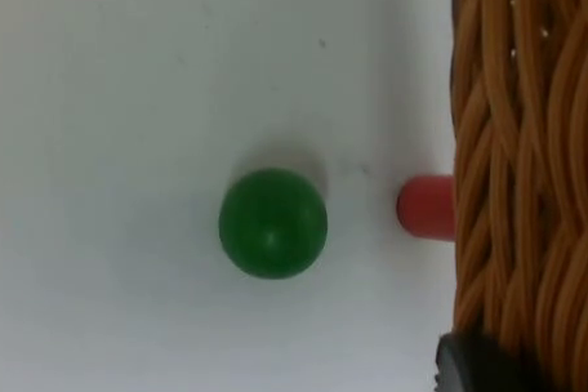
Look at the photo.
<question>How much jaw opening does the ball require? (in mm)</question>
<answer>43mm</answer>
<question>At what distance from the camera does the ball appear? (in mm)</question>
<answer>298mm</answer>
